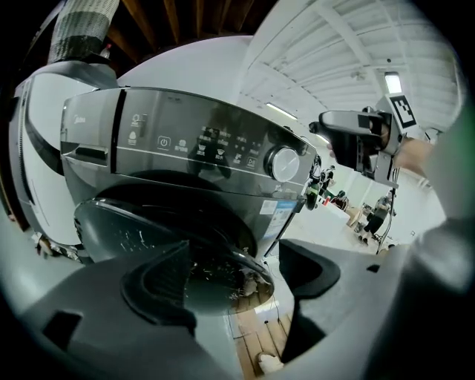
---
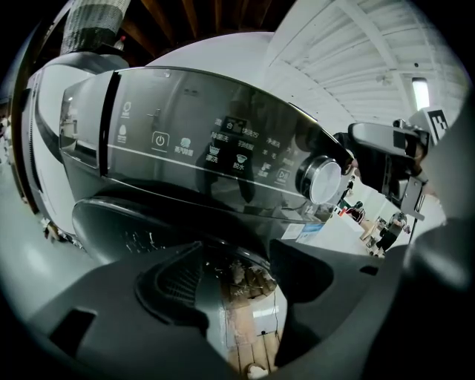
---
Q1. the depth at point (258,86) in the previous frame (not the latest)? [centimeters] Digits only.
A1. 248.5

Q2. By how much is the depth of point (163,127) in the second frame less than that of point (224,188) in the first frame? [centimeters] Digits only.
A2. 9.7

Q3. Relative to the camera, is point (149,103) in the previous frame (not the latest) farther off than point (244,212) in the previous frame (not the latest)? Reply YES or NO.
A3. NO

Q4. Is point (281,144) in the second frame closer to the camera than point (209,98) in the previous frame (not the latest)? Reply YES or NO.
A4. YES

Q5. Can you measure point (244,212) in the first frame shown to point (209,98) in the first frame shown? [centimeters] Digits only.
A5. 20.3

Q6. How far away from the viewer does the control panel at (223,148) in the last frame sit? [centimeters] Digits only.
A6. 10.4

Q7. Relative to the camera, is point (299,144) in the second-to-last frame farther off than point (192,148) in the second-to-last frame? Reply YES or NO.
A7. YES

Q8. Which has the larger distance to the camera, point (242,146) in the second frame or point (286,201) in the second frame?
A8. point (286,201) in the second frame

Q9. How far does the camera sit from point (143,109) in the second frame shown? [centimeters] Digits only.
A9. 7.7

